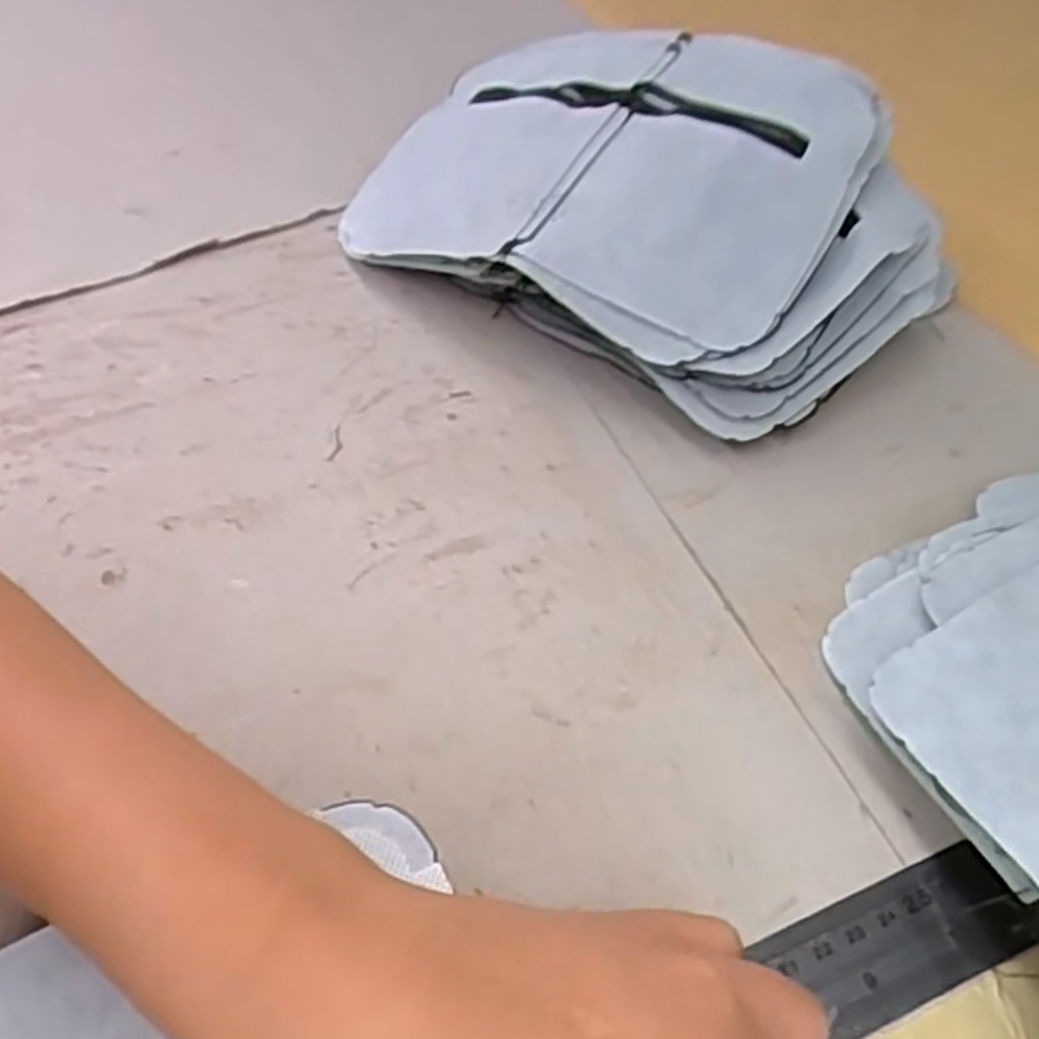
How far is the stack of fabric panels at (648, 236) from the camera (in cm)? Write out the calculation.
Edges: (454, 81), (931, 314)
Physical size ≈ 22.2 cm
Size in pixels = √((931 - 454)² + (314 - 81)²) = 531 px
Focal length ≈ 950 px
Depth = focal length · physical size / size in pixels = 950 · 22.2 / 531 = 39.7 cm
